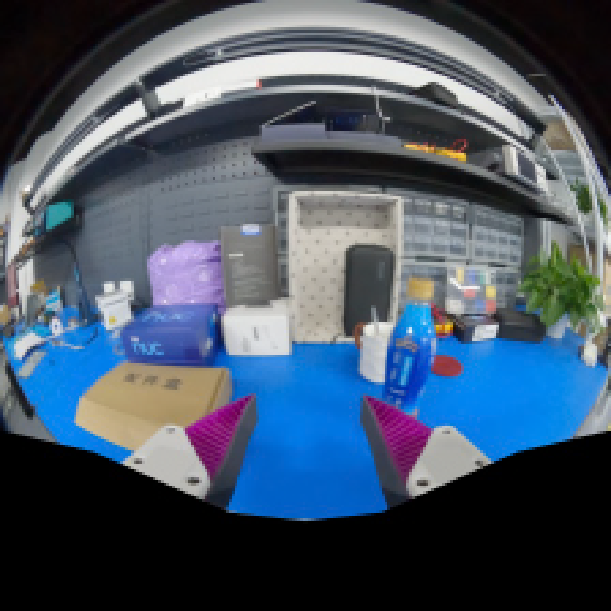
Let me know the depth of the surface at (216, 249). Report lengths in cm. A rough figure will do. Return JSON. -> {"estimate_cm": 57}
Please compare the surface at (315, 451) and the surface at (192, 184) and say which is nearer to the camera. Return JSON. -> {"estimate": "surface at (315, 451)"}
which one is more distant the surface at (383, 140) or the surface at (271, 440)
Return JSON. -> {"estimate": "surface at (383, 140)"}
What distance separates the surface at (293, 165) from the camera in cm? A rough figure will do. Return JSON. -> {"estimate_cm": 58}
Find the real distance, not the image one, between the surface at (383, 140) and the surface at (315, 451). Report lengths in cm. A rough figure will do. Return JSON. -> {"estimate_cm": 65}
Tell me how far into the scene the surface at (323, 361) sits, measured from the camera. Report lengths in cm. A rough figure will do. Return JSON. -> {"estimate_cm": 50}
